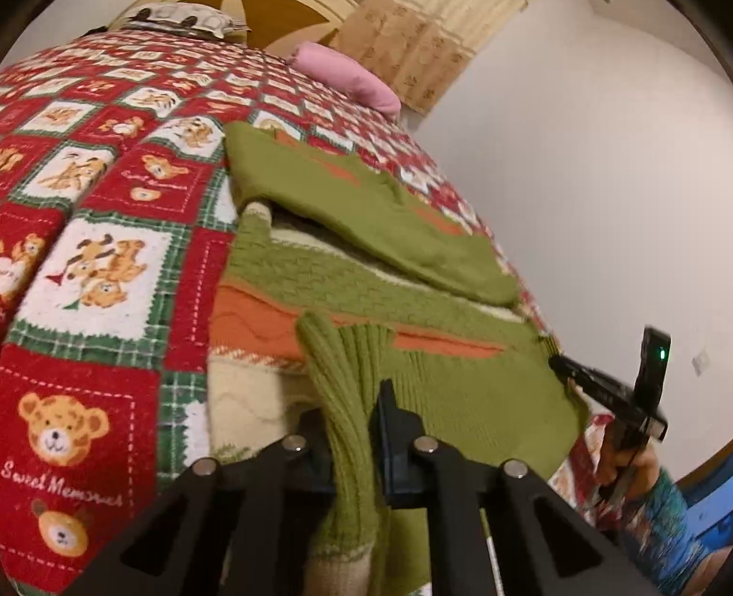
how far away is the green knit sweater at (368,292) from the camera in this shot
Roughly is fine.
19 cm
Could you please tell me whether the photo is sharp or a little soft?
A little soft and grainy.
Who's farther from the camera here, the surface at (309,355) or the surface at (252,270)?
The surface at (252,270)
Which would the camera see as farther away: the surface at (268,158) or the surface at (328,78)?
The surface at (328,78)
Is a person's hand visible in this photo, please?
Yes, at the right edge.
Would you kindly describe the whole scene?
A green knit garment with orange and cream bands lies partly folded on a bed covered in a red, white and green patchwork print with teddy bears. Black gripper jaws in the foreground hold part of the knit, while a person at the right holds another black device at its far side. Pillows, a patterned curtain and a plain pale wall are in the background.
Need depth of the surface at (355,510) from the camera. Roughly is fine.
7 cm
